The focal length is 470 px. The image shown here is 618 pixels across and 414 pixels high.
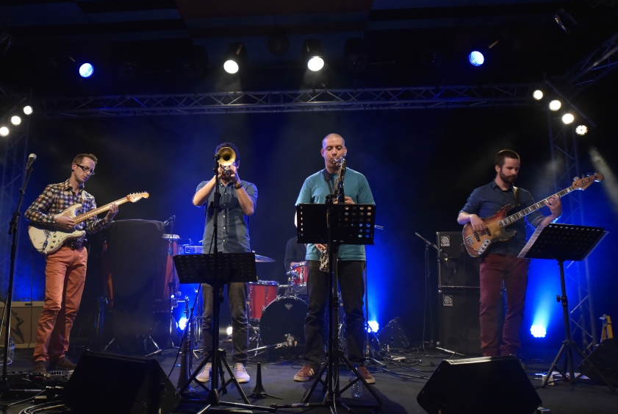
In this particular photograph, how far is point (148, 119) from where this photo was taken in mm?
9252

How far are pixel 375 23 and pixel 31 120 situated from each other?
6.30 m

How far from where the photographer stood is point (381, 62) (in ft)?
24.8

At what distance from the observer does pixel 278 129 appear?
9.36m

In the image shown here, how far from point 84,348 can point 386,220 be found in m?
5.68

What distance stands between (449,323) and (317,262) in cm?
369

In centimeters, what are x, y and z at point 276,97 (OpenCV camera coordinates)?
(-61, -205, 878)

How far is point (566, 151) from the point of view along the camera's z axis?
26.1 feet

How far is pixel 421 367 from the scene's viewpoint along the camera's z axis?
5.91 m

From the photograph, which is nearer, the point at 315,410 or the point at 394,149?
the point at 315,410

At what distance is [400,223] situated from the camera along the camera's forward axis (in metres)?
9.08

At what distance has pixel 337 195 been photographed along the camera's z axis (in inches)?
155

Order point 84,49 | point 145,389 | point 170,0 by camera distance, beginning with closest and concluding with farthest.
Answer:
point 145,389
point 170,0
point 84,49

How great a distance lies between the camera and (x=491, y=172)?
8981 mm

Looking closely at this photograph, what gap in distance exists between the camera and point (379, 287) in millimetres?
8967

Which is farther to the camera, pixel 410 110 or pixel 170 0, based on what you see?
pixel 410 110

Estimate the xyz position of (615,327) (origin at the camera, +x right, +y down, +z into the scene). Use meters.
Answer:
(4.76, 1.88, 7.58)

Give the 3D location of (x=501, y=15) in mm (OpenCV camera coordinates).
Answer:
(3003, -3001, 7538)

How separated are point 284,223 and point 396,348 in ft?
10.3

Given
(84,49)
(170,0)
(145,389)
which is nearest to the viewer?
(145,389)

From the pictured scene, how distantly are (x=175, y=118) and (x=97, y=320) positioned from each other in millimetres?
4159

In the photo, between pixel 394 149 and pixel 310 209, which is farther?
pixel 394 149

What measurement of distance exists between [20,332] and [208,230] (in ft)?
15.1
